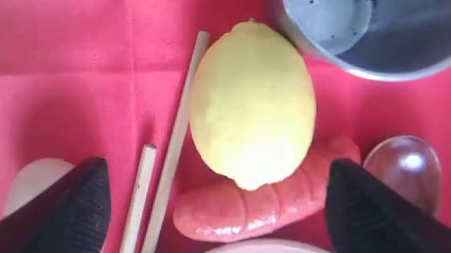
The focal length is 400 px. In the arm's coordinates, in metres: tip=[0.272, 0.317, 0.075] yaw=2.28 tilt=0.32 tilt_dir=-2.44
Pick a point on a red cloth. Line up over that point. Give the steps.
Red cloth: at (58, 4)
Where the gripper would land: (218, 154)
Gap right in the image ≈ -0.081 m
Gap up in the image ≈ 0.065 m
Image right, in the arm's axes = (cos(yaw), sin(yaw)) = (cos(2.28), sin(2.28)) = (-0.651, 0.759)
Image up, in the arm's axes = (-sin(yaw), cos(yaw)) = (-0.759, -0.651)
Move = gap right × image right + gap up × image up = -0.081 × (-0.651, 0.759) + 0.065 × (-0.759, -0.651) = (0.003, -0.104) m
Target = tip + move = (0.272, 0.317) + (0.003, -0.104) = (0.275, 0.213) m
Length of the move = √(0.003² + (-0.104)²) = 0.104 m
Already lined up (within 0.02 m)? 0.104 ≥ 0.02, so no
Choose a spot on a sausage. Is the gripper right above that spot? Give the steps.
Sausage: at (259, 208)
Where the gripper would land: (218, 154)
Gap right in the image ≈ 0.020 m
Gap up in the image ≈ -0.028 m
Image right, in the arm's axes = (cos(yaw), sin(yaw)) = (cos(2.28), sin(2.28)) = (-0.651, 0.759)
Image up, in the arm's axes = (-sin(yaw), cos(yaw)) = (-0.759, -0.651)
Move = gap right × image right + gap up × image up = 0.020 × (-0.651, 0.759) + (-0.028) × (-0.759, -0.651) = (0.008, 0.033) m
Target = tip + move = (0.272, 0.317) + (0.008, 0.033) = (0.280, 0.350) m
Length of the move = √(0.008² + 0.033²) = 0.034 m
Lined up (within 0.02 m)? 0.034 ≥ 0.02, so no
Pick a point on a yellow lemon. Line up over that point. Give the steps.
Yellow lemon: at (252, 104)
Where the gripper would land: (218, 154)
Gap right in the image ≈ 0.013 m
Gap up in the image ≈ 0.022 m
Image right, in the arm's axes = (cos(yaw), sin(yaw)) = (cos(2.28), sin(2.28)) = (-0.651, 0.759)
Image up, in the arm's axes = (-sin(yaw), cos(yaw)) = (-0.759, -0.651)
Move = gap right × image right + gap up × image up = 0.013 × (-0.651, 0.759) + 0.022 × (-0.759, -0.651) = (-0.025, -0.004) m
Target = tip + move = (0.272, 0.317) + (-0.025, -0.004) = (0.247, 0.313) m
Length of the move = √((-0.025)² + (-0.004)²) = 0.025 m
Already lined up (within 0.02 m)? 0.025 ≥ 0.02, so no
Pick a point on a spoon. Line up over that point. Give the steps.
Spoon: at (403, 168)
Where the gripper would land: (218, 154)
Gap right in the image ≈ 0.097 m
Gap up in the image ≈ -0.015 m
Image right, in the arm's axes = (cos(yaw), sin(yaw)) = (cos(2.28), sin(2.28)) = (-0.651, 0.759)
Image up, in the arm's axes = (-sin(yaw), cos(yaw)) = (-0.759, -0.651)
Move = gap right × image right + gap up × image up = 0.097 × (-0.651, 0.759) + (-0.015) × (-0.759, -0.651) = (-0.052, 0.083) m
Target = tip + move = (0.272, 0.317) + (-0.052, 0.083) = (0.220, 0.400) m
Length of the move = √((-0.052)² + 0.083²) = 0.098 m
Already lined up (within 0.02 m)? 0.098 ≥ 0.02, so no
